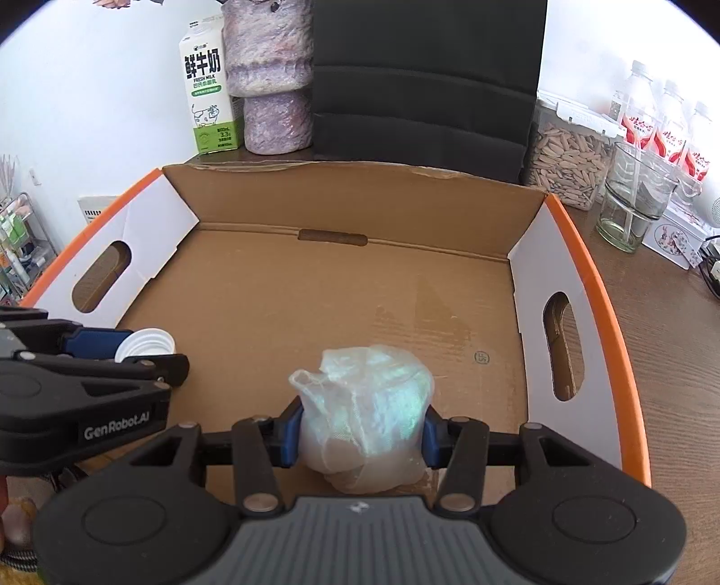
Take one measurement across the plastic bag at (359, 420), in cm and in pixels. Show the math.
Real span ≈ 4.3 cm
Edges: (301, 426), (424, 414)
Span in pixels = √((424 − 301)² + (426 − 414)²) = 124 px
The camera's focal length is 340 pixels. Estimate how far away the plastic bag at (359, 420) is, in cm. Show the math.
Distance from the camera = focal length × real span / span in pixels = 340 × 4.3 / 124 = 11.8 cm
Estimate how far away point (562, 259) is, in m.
0.172
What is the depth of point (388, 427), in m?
0.108
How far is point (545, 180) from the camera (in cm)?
32.8
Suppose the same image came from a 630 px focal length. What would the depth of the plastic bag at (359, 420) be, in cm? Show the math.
Distance from the camera = focal length × real span / span in pixels = 630 × 4.3 / 124 = 21.8 cm
